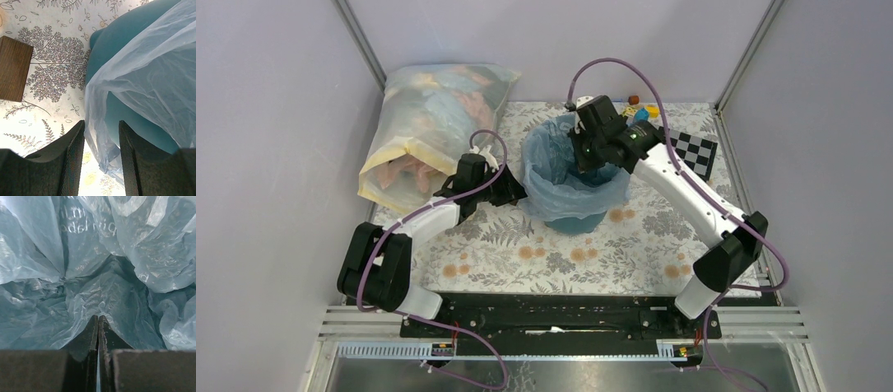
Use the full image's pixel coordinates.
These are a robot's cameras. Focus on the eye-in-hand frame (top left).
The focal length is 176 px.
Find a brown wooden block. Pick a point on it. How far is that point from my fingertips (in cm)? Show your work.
Where the fingertips would meet: pixel (102, 122), depth: about 14.9 cm
Brown wooden block: pixel (11, 68), depth: about 17.0 cm
Ahead = object depth - fingertip depth = 17.0 - 14.9 = 2.1 cm
Right of the fingertips: about -8.9 cm
Down from the fingertips: about -4.9 cm
Total distance = sqrt(ahead^2 + right^2 + down^2) = sqrt(2.1^2 + (-8.9)^2 + (-4.9)^2) = 10.4 cm
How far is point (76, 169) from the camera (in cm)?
10.2
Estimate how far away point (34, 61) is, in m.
0.198
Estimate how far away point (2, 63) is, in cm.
16.4
